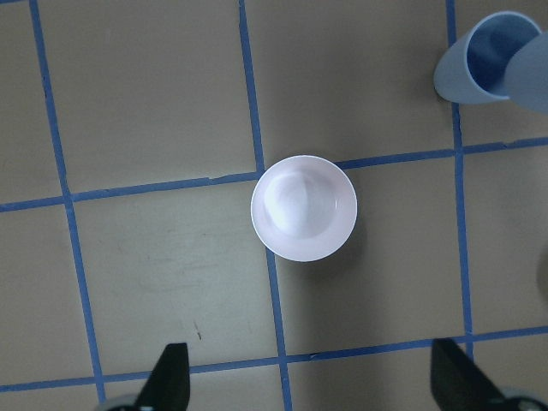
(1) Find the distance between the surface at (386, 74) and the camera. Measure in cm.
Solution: 47.0 cm
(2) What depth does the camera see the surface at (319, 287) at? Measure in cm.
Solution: 50.2 cm
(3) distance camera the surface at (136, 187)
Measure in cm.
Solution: 48.8 cm
